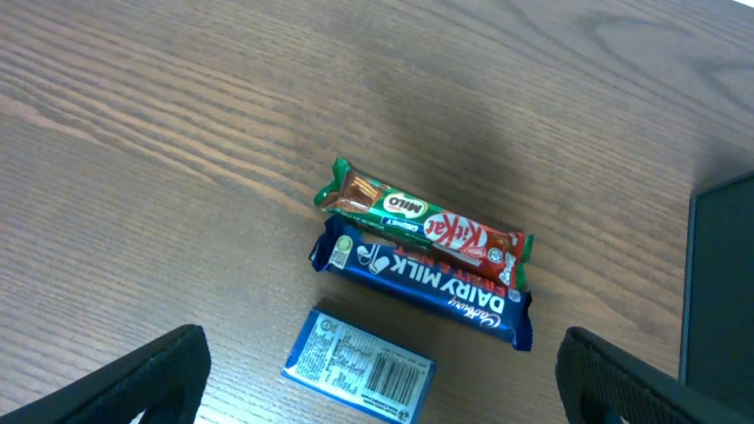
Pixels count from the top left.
To have a horizontal scan of the image reach the barcode packet located at (351, 365) before the KitKat bar located at (488, 251), should it begin at the right or left edge?
left

Does a band rising from the image's bottom edge touch the barcode packet located at (351, 365) before it touches the KitKat bar located at (488, 251)?
yes

Which appears later when sweeping across the photo from right to left, the barcode packet located at (351, 365) or the KitKat bar located at (488, 251)?
the barcode packet

